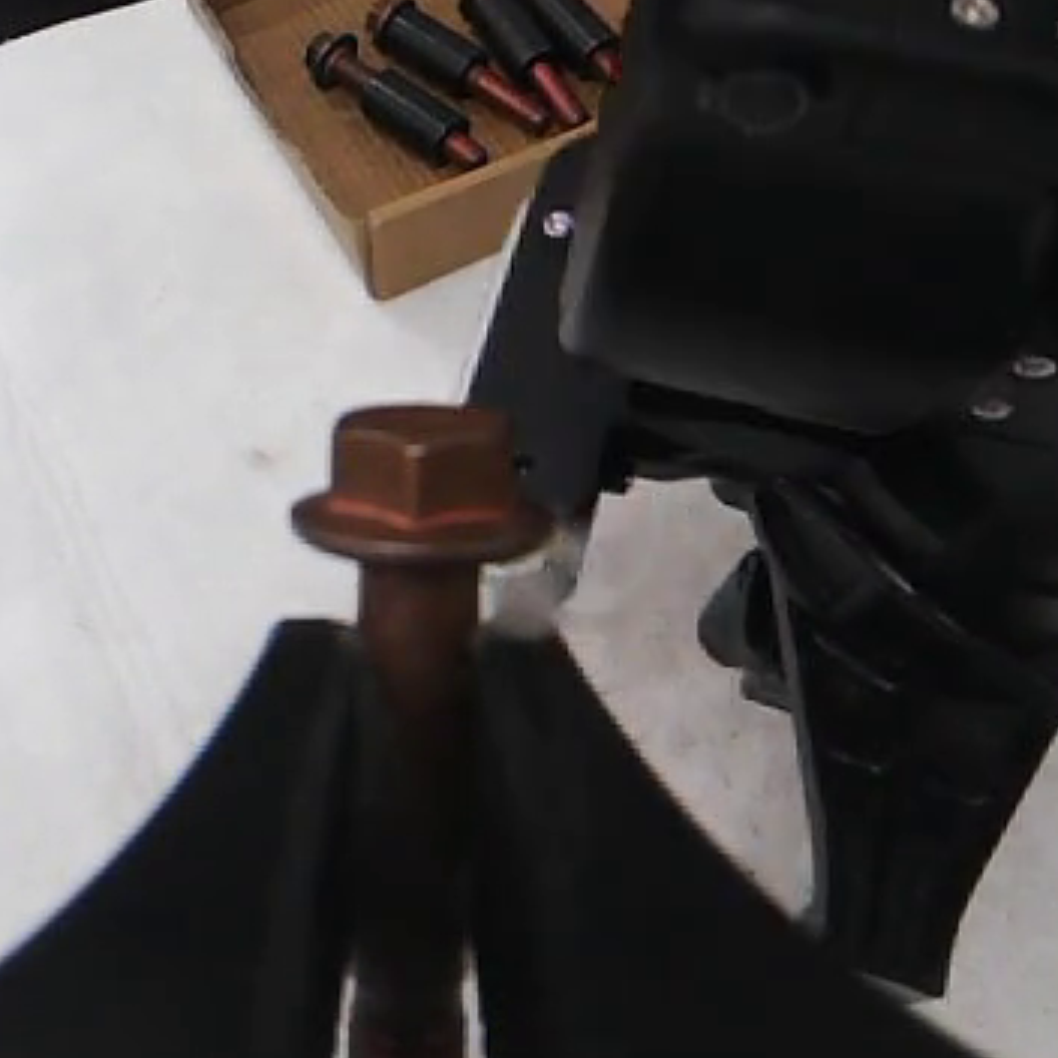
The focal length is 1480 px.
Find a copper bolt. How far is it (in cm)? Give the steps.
Location: (425, 506)
Edges: (411, 406), (465, 975)
Span in pixels = √((465 − 411)² + (975 − 406)²) = 572 px
Actual span ≈ 4.3 cm
Depth = focal length × actual span / span in pixels = 1480 × 4.3 / 572 = 11.1 cm
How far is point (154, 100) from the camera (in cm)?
50.2
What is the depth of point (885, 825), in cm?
24.3
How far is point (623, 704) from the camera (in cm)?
36.9
